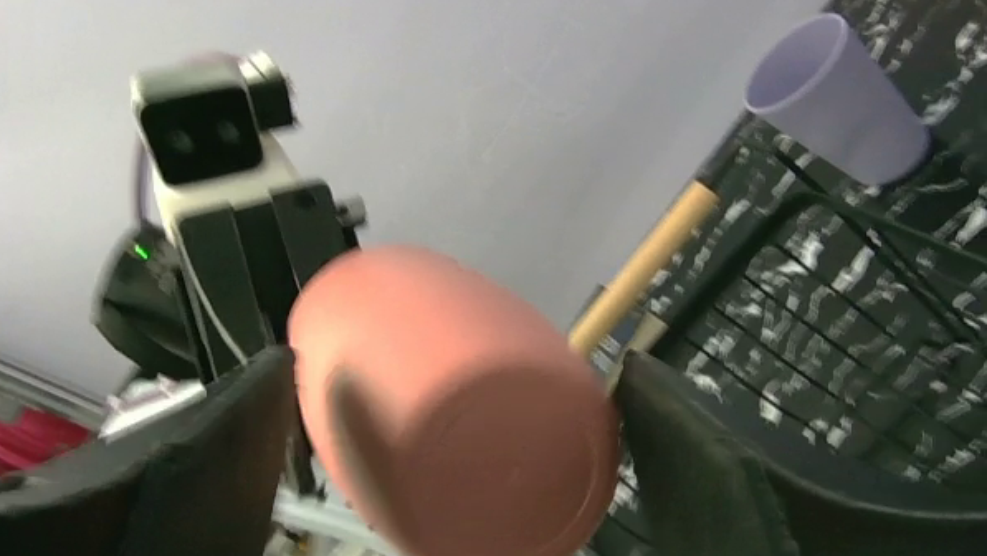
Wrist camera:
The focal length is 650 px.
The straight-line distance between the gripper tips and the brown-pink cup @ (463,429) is 0.03 metres.
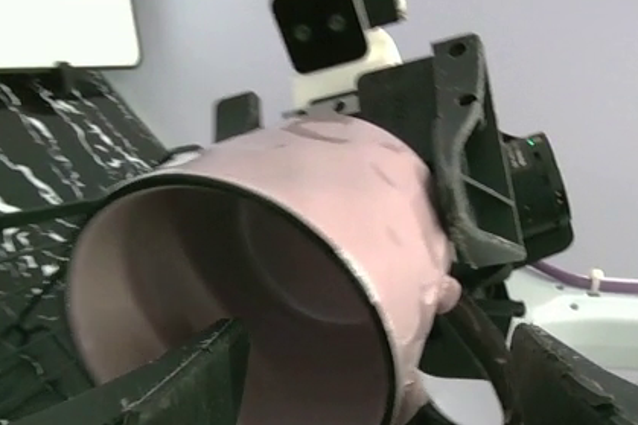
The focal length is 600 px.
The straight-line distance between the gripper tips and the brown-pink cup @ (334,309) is 0.07 metres.
